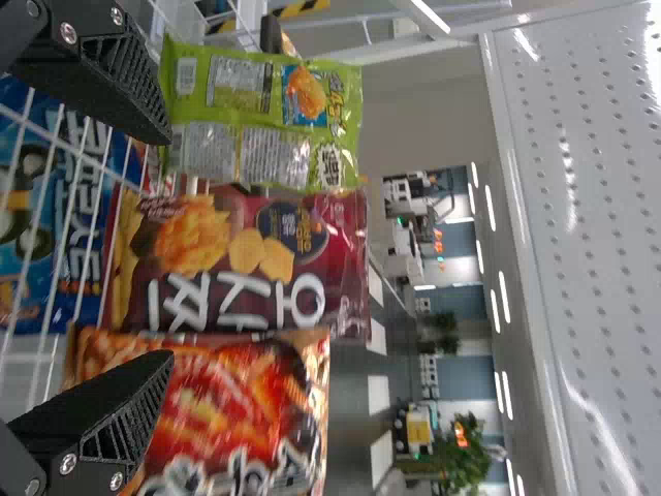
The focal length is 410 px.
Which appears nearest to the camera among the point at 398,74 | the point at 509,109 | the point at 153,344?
the point at 153,344

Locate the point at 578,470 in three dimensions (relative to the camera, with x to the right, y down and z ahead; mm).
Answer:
(180, 167, 298)

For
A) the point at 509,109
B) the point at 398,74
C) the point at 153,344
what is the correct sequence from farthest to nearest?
the point at 398,74, the point at 509,109, the point at 153,344

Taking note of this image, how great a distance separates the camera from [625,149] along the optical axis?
1.166 ft

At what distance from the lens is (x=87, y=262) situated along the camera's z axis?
386 millimetres

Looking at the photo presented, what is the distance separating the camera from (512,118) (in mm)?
392

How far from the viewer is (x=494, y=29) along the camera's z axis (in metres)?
0.432

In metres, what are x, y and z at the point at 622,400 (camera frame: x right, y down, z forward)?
(0.216, 0.117, 0.303)

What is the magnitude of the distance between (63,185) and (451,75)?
1787mm

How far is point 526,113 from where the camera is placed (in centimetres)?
39.1

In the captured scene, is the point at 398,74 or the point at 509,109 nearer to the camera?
the point at 509,109

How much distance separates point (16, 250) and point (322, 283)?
11.02 inches

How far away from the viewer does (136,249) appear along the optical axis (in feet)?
1.140

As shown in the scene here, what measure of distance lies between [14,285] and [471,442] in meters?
6.705

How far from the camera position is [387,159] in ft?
7.734

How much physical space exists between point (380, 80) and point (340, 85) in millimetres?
1578

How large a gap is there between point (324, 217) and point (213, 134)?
144 mm

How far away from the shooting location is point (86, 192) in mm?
390

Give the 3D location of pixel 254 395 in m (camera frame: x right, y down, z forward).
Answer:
(-0.063, 0.117, 0.317)

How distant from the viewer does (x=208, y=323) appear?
345mm

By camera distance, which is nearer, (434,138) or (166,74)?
(166,74)

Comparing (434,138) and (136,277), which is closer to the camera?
(136,277)
